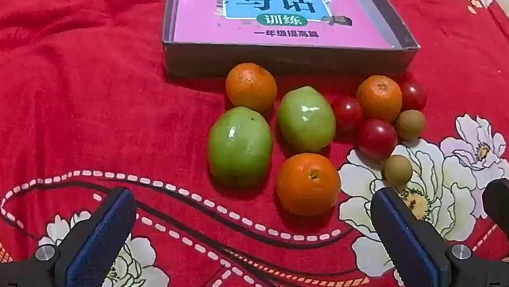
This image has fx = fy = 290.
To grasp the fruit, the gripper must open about 41 mm.
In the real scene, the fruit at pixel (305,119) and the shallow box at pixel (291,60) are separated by 55 mm, point to point.
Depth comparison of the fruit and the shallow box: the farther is the shallow box.
